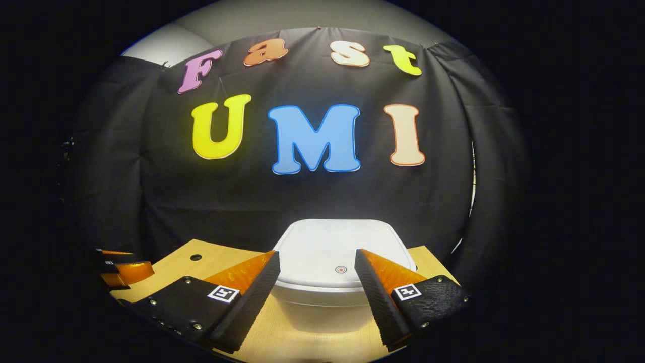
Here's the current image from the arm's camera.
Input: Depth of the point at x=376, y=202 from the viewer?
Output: Somewhere near 614 mm.
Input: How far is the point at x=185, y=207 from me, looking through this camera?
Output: About 561 mm from the camera.
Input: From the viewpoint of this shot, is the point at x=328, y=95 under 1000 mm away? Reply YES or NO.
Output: YES
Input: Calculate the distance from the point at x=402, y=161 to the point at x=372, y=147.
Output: Roughly 146 mm.
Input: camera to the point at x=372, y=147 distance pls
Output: The point at x=372, y=147 sits about 573 mm away.
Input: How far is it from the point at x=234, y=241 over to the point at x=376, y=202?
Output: About 672 mm.
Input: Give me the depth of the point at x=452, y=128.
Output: Approximately 528 mm.
